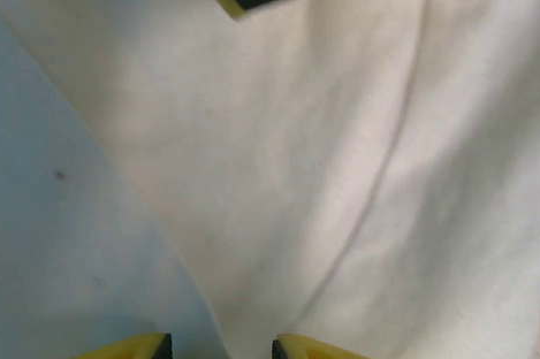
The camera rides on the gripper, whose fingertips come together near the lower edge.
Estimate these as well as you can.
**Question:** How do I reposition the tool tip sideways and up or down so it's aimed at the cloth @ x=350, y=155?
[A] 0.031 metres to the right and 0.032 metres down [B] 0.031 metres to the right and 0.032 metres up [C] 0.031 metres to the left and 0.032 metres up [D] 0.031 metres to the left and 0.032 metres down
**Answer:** B

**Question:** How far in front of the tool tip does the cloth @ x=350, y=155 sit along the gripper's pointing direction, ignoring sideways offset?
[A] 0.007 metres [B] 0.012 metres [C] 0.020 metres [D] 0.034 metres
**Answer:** D

